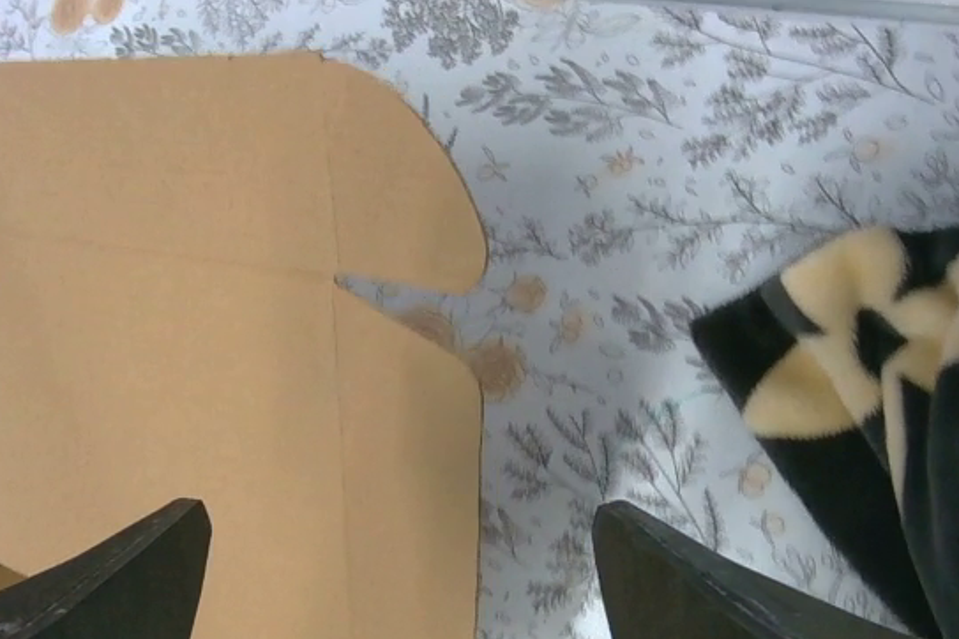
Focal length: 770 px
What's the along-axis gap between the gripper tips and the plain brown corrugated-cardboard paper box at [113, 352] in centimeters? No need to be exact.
12 cm
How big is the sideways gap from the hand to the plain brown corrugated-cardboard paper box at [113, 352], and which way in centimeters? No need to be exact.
11 cm left
